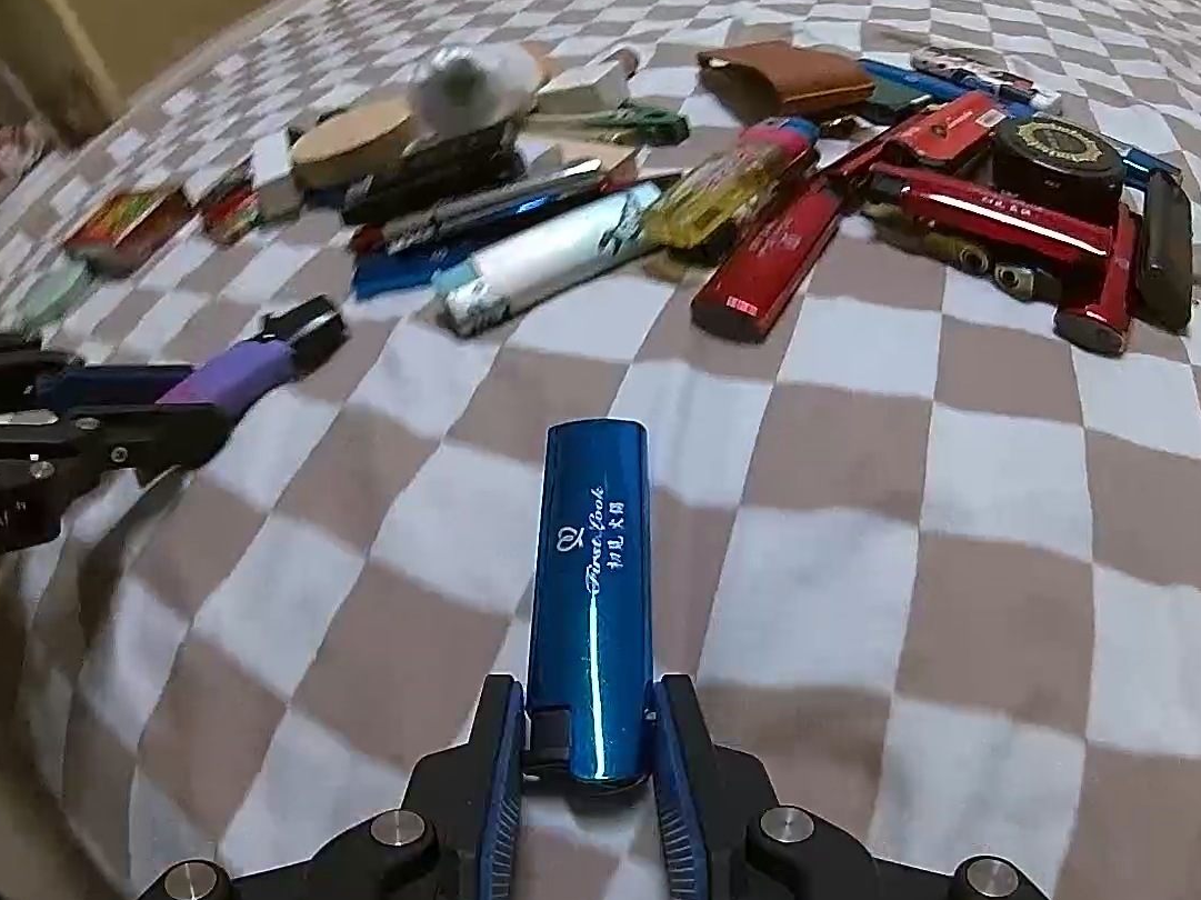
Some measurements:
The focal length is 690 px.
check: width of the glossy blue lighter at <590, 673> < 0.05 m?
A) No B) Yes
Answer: B
